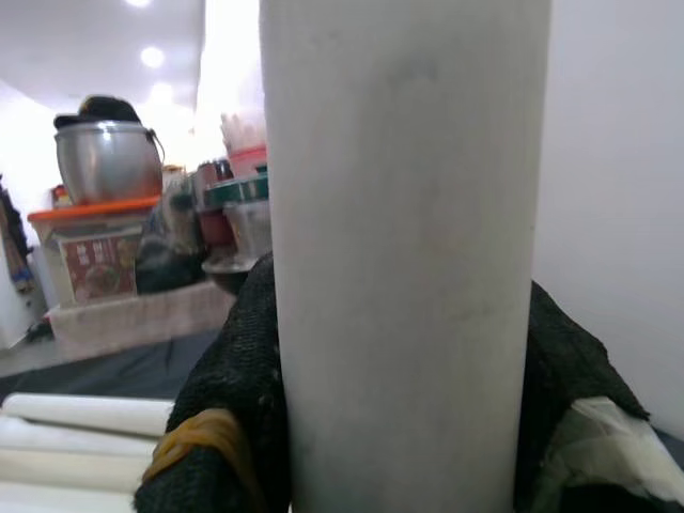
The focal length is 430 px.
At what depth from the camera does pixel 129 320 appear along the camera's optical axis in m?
1.149

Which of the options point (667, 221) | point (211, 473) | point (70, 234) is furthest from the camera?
point (70, 234)

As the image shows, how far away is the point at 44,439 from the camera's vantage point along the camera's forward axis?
436mm

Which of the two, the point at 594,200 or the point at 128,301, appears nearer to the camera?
the point at 594,200

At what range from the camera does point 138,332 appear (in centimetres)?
115.5

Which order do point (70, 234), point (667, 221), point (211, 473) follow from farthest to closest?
point (70, 234) > point (667, 221) > point (211, 473)

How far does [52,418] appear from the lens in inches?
18.08

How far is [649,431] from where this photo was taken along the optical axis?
0.189 ft

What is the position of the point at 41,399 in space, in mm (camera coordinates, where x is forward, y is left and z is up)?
(485, 340, -171)

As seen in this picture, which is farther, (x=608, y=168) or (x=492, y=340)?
(x=608, y=168)

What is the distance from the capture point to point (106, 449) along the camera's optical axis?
41.2cm

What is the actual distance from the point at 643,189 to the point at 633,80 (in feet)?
0.338

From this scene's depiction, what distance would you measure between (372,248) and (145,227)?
4.063ft

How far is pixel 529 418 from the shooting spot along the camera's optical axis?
0.062m

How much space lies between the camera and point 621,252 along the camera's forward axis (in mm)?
445

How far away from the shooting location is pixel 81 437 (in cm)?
43.3

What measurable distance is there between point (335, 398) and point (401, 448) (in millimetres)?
10

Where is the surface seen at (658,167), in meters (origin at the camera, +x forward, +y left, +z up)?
(0.399, -0.290, 0.074)

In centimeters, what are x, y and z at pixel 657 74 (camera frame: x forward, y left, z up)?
(39.0, -28.1, 15.5)

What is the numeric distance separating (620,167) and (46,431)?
2.118 ft

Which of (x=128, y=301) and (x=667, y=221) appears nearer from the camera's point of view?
(x=667, y=221)

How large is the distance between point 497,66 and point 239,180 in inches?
38.15

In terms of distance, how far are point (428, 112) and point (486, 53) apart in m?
0.011
